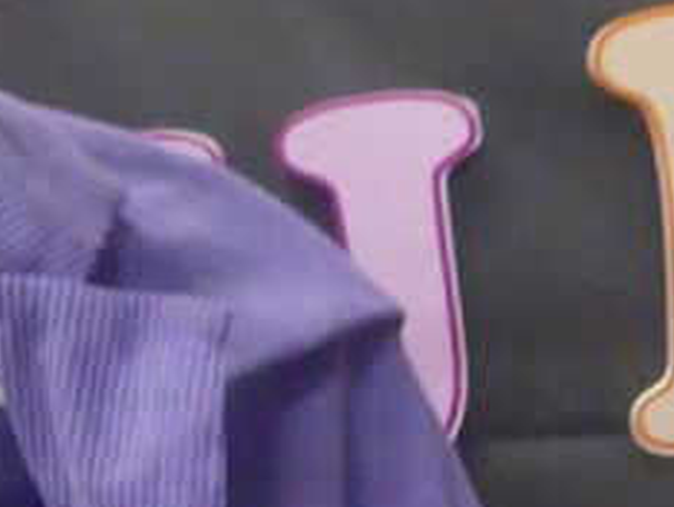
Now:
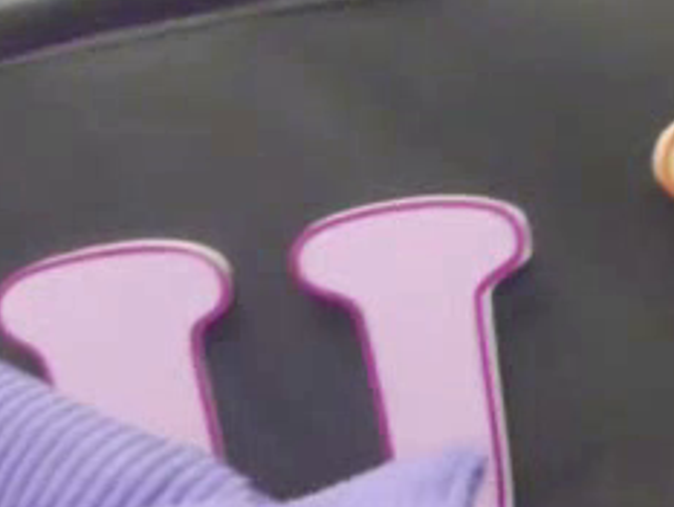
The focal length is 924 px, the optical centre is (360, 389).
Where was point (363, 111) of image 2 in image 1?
[342, 24]
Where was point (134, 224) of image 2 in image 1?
[144, 119]
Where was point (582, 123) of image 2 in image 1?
[537, 39]
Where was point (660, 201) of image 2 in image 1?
[596, 96]
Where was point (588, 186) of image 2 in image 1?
[540, 91]
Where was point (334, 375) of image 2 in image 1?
hidden
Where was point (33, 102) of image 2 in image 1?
[65, 18]
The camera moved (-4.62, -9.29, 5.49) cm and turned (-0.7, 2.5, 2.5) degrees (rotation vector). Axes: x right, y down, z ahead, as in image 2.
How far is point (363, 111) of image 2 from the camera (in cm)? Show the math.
In image 1: (342, 24)
Lens distortion: too large to triangulate
Depth by eye ≈ 46.9 cm
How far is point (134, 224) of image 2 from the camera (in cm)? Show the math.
In image 1: (144, 119)
Lens distortion: too large to triangulate
Depth by eye ≈ 50.0 cm
